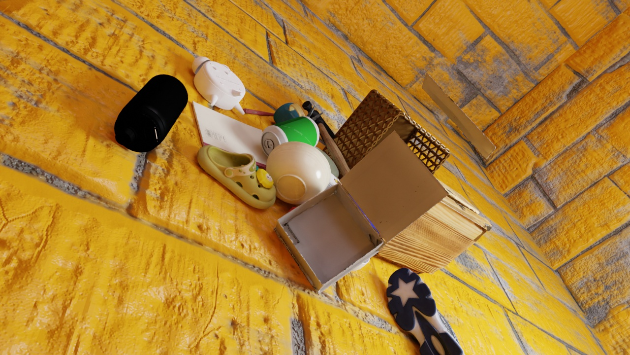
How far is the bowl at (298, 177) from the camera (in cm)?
99.9
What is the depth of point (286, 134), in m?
1.08
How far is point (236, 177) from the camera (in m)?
0.90
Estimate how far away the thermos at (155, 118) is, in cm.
83.6
